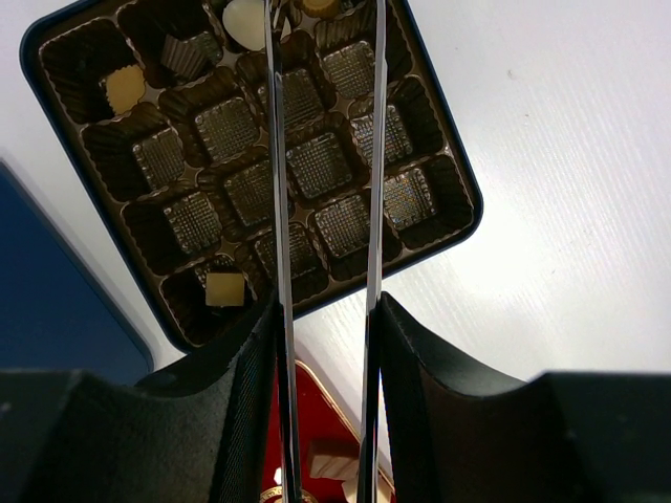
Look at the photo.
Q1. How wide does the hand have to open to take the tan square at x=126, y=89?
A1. I'd put it at 2.1 cm.

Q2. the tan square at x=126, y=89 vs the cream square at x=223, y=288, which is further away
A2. The cream square is more distant.

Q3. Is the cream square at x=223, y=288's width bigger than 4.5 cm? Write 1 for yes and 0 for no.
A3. 0

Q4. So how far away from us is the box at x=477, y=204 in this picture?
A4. The camera is 21.7 cm from the box at x=477, y=204.

